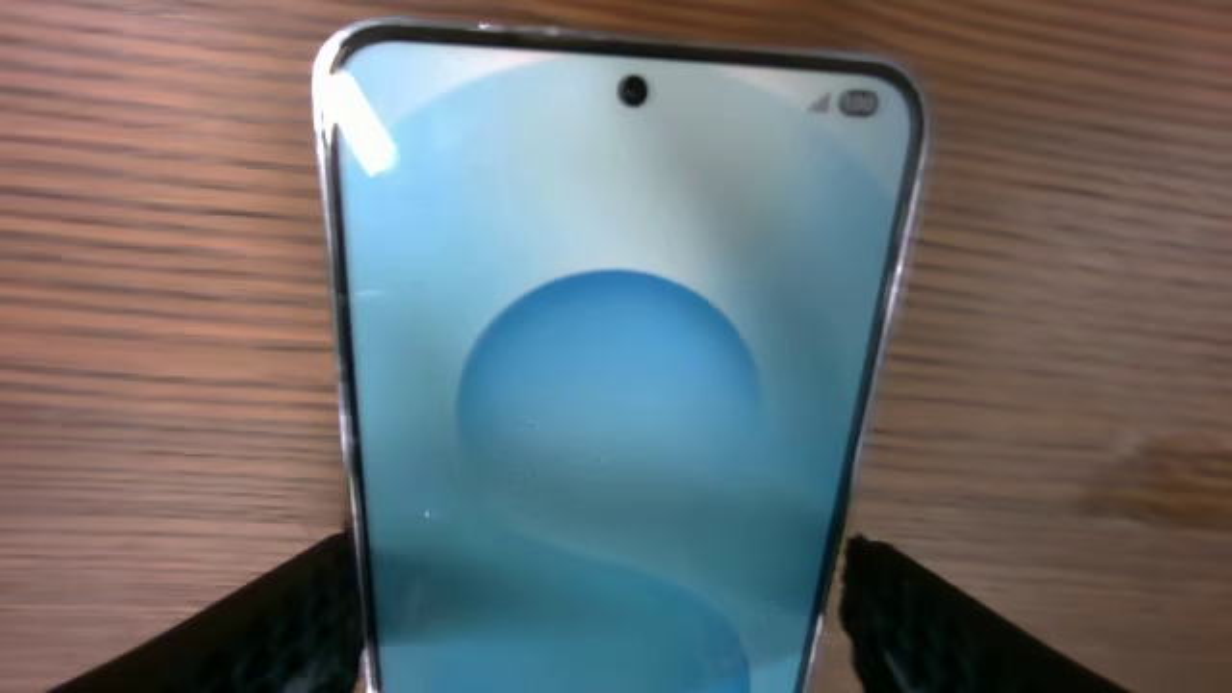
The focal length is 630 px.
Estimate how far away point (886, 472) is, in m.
0.099
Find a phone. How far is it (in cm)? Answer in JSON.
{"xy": [618, 203], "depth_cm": 7.9}
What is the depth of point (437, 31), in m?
0.074
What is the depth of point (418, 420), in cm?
8.6
